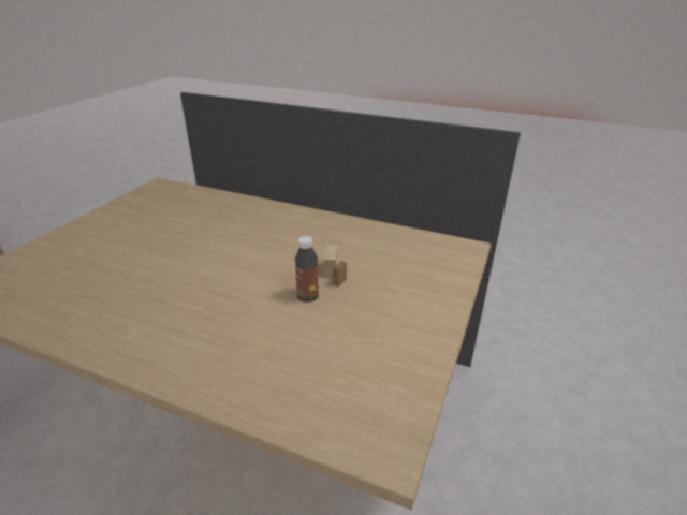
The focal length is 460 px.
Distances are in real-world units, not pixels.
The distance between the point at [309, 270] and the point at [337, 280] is 10.9 centimetres.
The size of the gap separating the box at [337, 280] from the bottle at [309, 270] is 4.6 centimetres.
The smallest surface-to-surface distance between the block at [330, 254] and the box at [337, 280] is 0.9 centimetres.
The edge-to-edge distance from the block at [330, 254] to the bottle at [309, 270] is 5.7 centimetres.
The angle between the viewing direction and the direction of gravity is 58°.
